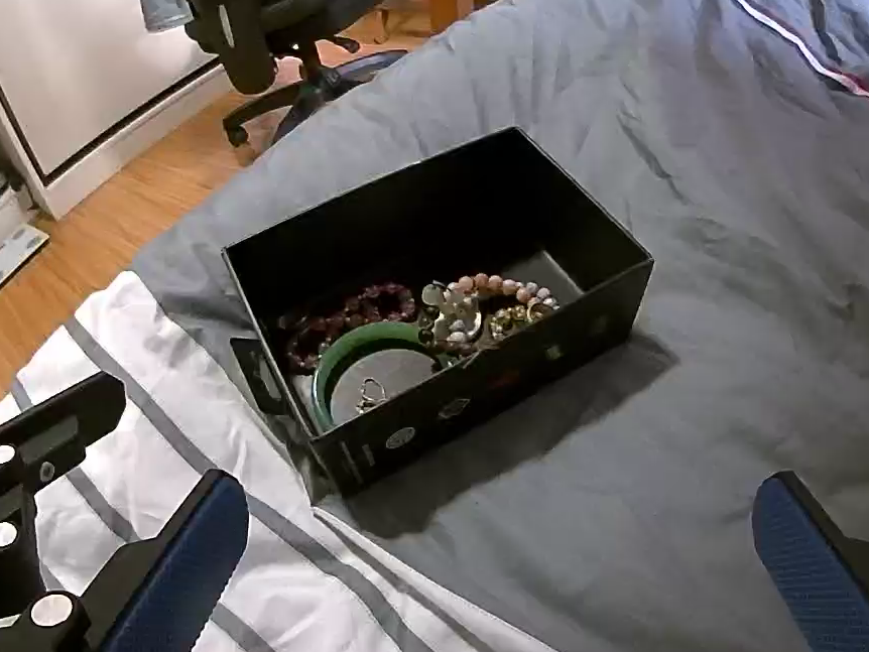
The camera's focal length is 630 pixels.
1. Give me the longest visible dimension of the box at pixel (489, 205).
19.3 cm
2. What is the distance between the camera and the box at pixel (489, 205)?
36.1 cm
